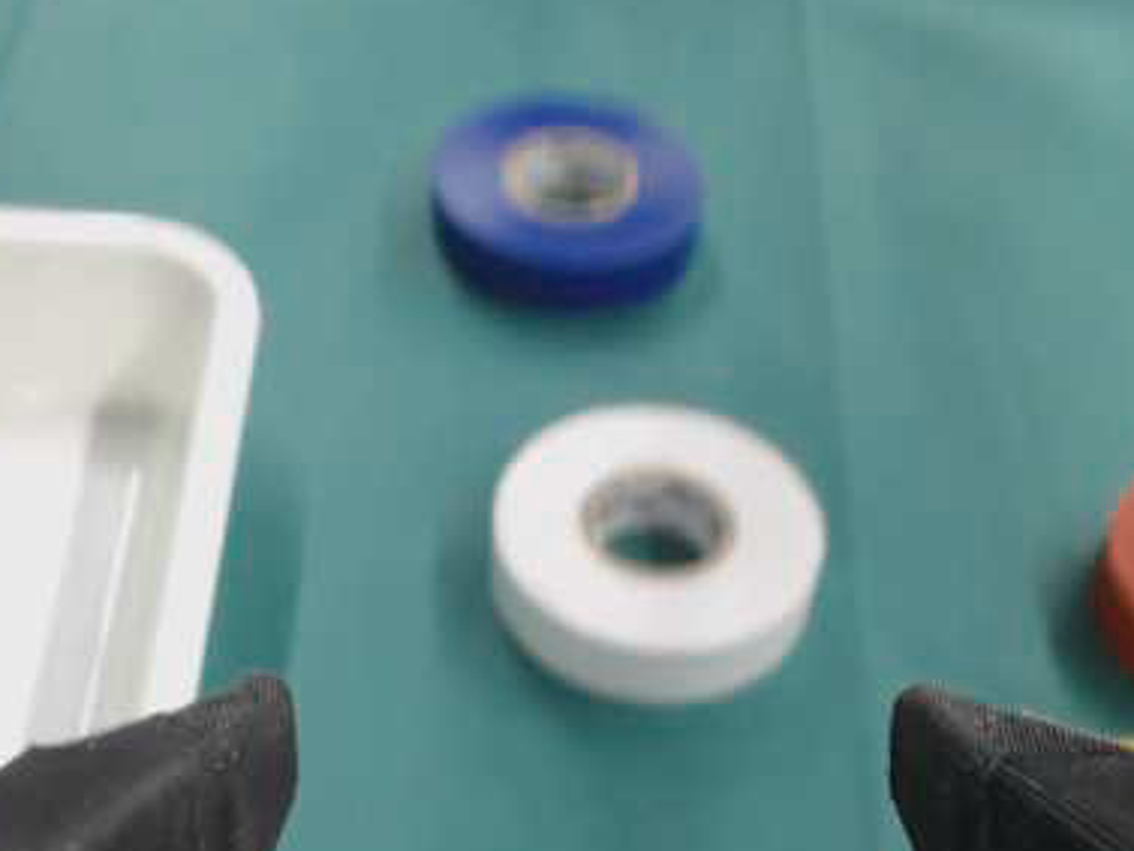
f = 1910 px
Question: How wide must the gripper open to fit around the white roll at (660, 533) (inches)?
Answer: 2.9

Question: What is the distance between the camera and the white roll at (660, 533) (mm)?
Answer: 456

